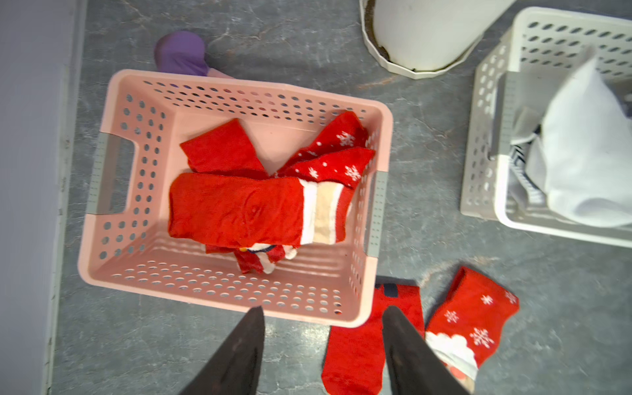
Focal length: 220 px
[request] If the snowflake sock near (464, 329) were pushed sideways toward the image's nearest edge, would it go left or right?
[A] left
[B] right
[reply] B
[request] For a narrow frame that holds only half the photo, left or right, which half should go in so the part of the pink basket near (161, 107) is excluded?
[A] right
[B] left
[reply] A
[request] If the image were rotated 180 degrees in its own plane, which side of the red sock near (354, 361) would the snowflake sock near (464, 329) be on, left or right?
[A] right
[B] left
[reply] B
